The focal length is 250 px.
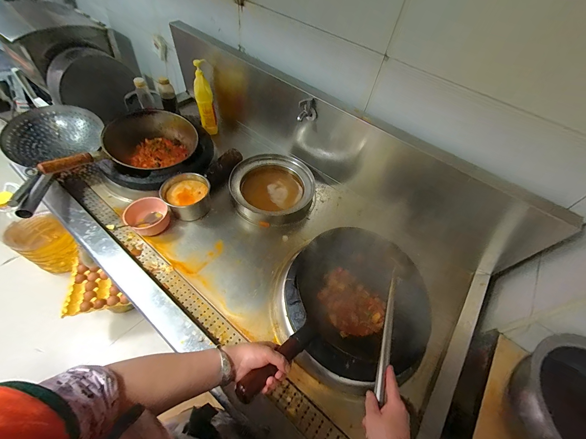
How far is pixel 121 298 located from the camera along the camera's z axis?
44.55 inches

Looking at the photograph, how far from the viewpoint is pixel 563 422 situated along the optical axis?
0.521 metres

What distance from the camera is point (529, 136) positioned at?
0.697 meters

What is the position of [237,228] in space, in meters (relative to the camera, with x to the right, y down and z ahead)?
(-0.192, 0.032, 0.870)

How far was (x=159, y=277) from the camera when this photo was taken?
2.404 ft

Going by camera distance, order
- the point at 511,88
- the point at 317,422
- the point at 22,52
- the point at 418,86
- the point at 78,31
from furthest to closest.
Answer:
the point at 78,31 > the point at 22,52 > the point at 418,86 > the point at 511,88 > the point at 317,422

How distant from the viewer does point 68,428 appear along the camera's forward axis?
0.248 m

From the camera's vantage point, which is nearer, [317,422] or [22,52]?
[317,422]

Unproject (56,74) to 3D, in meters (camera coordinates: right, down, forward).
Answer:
(-1.350, -0.828, 1.435)

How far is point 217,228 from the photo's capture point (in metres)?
0.867

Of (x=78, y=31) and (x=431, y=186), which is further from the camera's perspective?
(x=78, y=31)

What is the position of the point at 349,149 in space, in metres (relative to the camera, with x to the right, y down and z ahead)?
(0.241, -0.301, 1.076)

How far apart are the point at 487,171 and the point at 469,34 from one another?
40.1 centimetres

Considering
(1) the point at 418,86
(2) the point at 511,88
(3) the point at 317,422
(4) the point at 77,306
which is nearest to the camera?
(3) the point at 317,422

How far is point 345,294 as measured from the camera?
2.290 feet

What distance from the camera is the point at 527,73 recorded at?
2.188 feet

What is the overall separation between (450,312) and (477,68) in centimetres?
72.7

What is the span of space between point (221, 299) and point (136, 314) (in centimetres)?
90.4

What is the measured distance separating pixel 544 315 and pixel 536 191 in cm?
33.6

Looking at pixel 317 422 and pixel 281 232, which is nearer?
pixel 317 422

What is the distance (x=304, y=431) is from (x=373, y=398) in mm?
233

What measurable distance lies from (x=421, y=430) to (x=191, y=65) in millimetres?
1484

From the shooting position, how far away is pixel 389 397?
41.6cm
